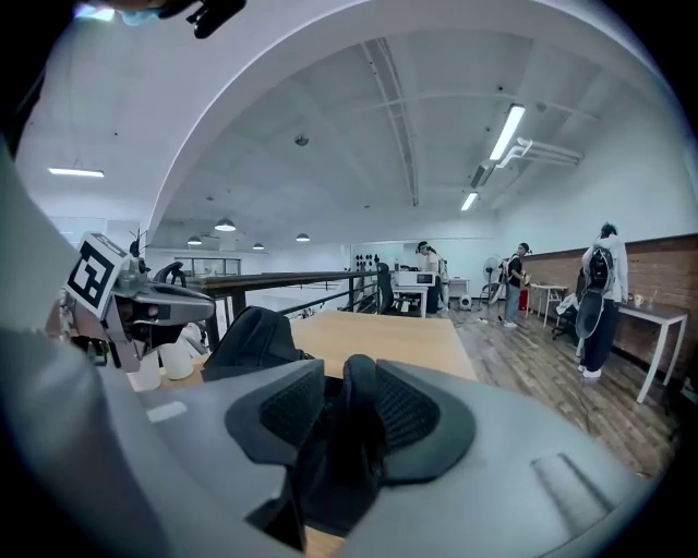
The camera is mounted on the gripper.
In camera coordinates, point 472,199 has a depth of 3.63 metres.
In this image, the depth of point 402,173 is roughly 3.89 metres.
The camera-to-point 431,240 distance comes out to 5.50 metres.
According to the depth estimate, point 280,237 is 5.83 metres from the camera.
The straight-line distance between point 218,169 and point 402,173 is 4.76 metres.
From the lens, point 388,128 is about 2.36 metres away.
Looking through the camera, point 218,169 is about 3.00 metres away.
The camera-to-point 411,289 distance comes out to 2.69 metres.
